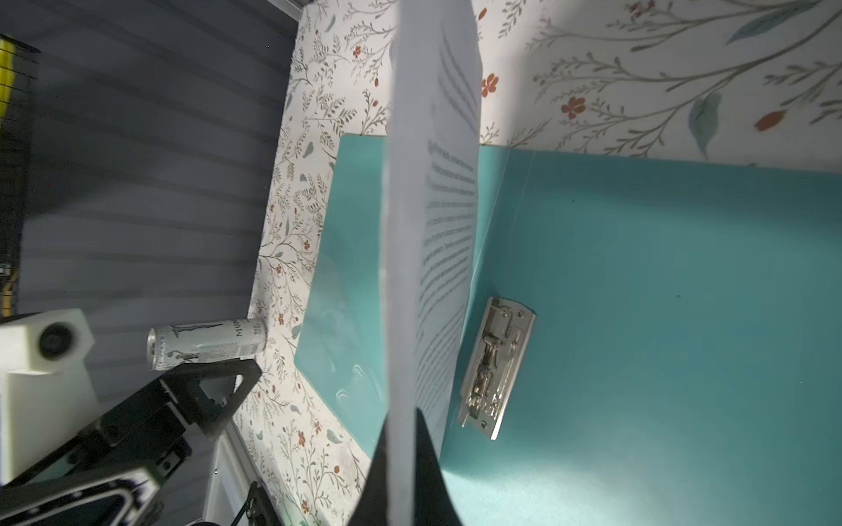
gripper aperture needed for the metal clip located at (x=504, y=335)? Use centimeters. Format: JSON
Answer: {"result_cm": 3.5}
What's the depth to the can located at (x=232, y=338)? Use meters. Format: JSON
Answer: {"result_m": 0.457}
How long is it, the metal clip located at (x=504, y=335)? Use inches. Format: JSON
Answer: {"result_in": 3.9}
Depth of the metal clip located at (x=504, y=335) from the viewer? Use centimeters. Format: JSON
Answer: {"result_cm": 22.3}
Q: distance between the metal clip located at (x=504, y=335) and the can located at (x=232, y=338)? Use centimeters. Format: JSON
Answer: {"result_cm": 41.9}
